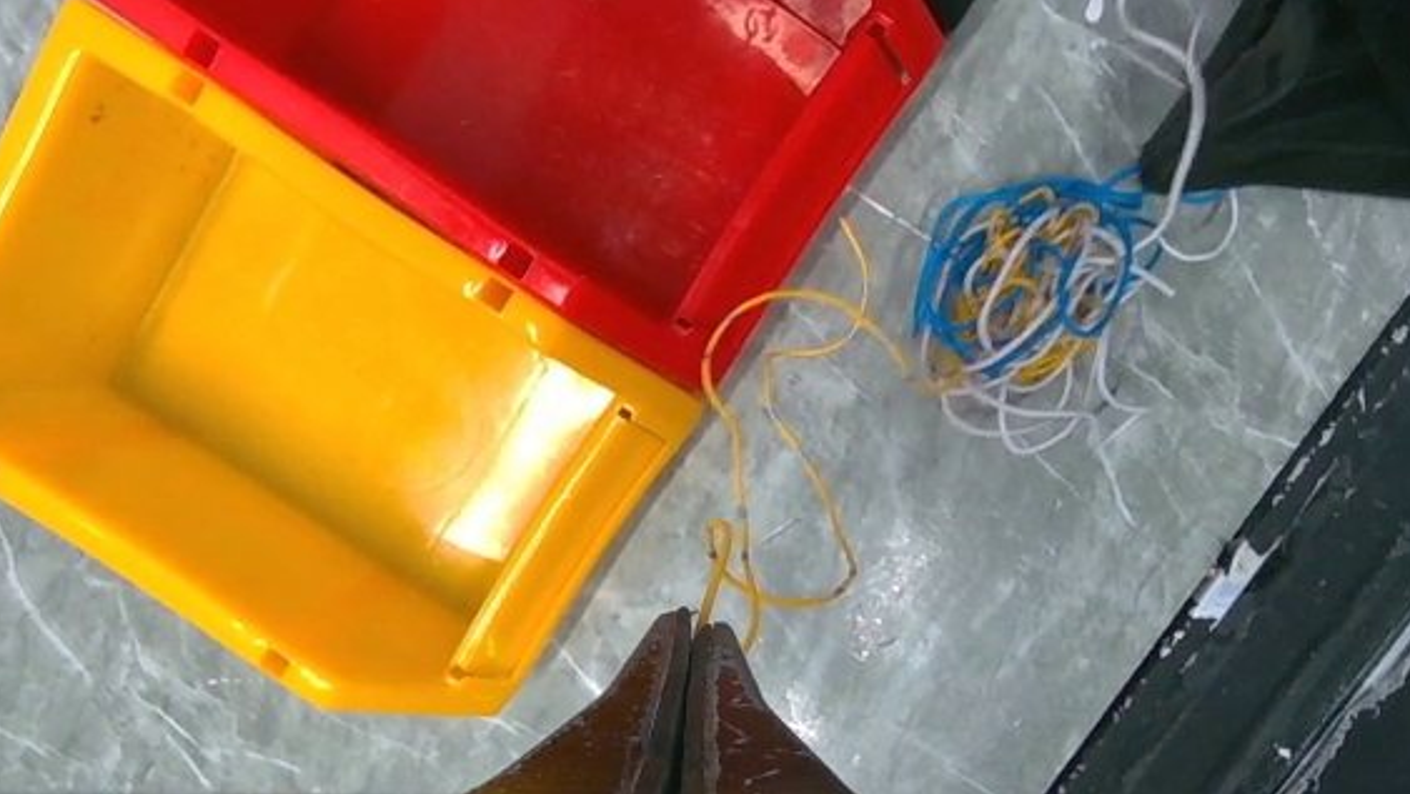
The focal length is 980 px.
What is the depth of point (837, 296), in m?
0.314
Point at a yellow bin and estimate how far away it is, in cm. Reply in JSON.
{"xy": [221, 369], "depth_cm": 31.9}
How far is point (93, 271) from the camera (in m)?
0.279
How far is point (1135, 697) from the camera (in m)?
0.332
